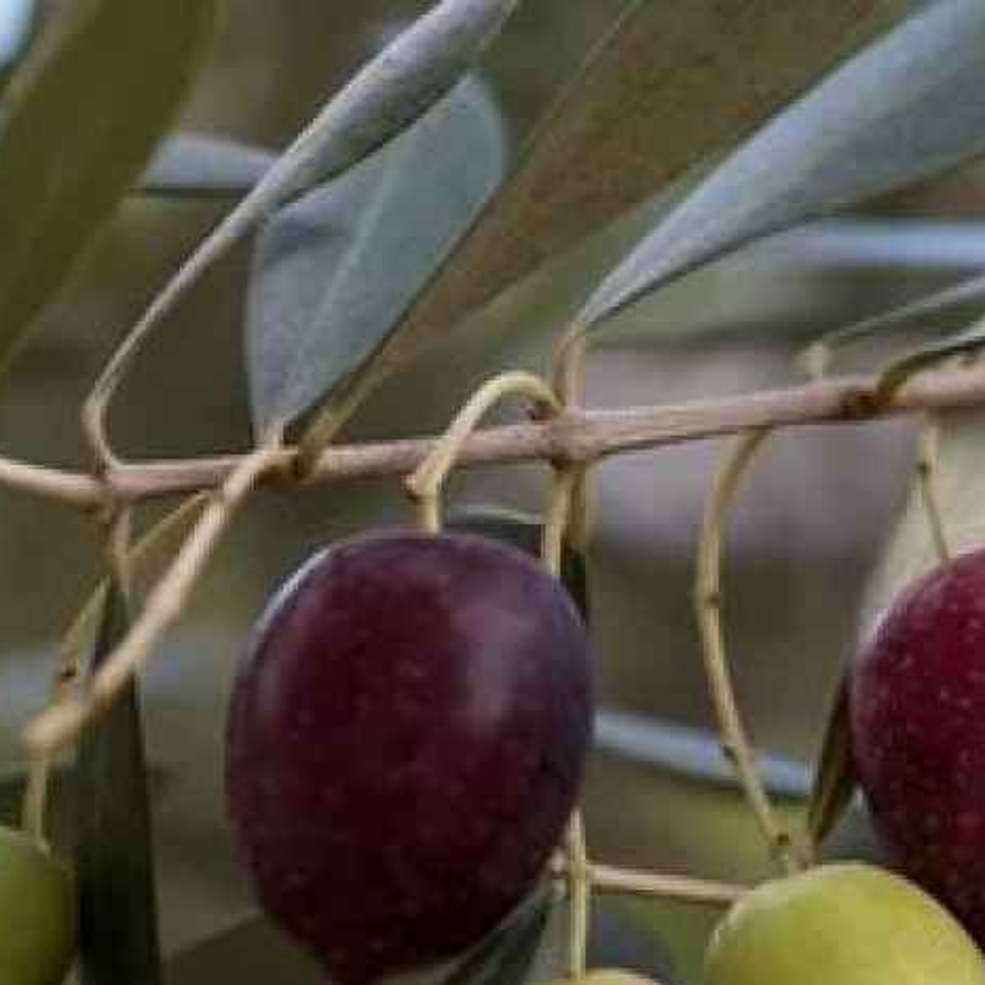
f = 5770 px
Along the camera's viewing axis, the olive leaf at (117, 918) is 31.0 cm out.
The spot at (134, 91) lies at roughly 28.2 cm from the camera.
The z-distance from the camera to the spot at (356, 914) is 28.3 cm.
From the viewpoint of this photo, the dark red olive at (409, 745) is 28.1 cm away.
From the viewpoint of this photo, the spot at (311, 434) is 31.3 cm away.
From where the picture was taken, the spot at (26, 928) is about 30.4 cm away.
